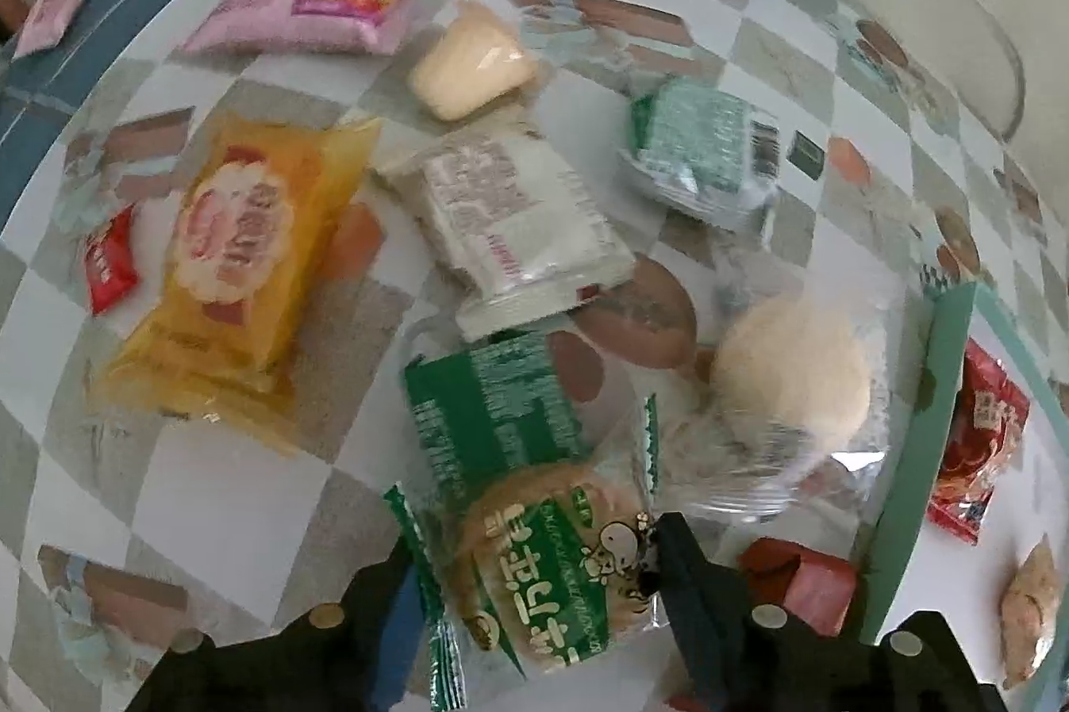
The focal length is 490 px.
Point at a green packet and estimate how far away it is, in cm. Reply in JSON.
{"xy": [528, 535], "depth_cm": 10.1}
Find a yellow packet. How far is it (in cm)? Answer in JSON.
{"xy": [264, 203], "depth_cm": 11.0}
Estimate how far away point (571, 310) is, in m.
0.161
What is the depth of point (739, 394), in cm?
14.1
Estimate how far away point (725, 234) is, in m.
0.164
